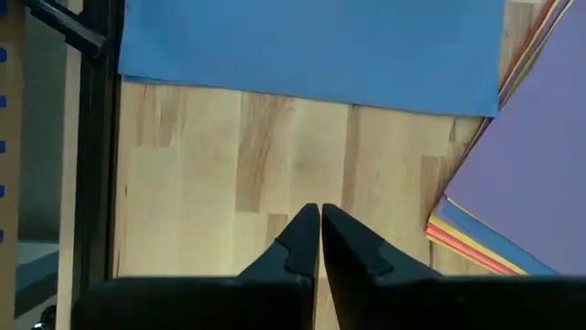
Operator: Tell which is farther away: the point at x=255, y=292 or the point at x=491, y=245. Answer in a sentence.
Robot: I'd go with the point at x=491, y=245.
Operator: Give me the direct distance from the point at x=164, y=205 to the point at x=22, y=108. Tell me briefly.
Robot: 5.1 in
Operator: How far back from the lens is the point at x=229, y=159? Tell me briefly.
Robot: Close to 9.6 in.
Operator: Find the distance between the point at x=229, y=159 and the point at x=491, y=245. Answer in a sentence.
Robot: My estimate is 9.2 in.
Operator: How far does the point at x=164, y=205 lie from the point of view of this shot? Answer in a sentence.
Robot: The point at x=164, y=205 sits about 9.5 in away.
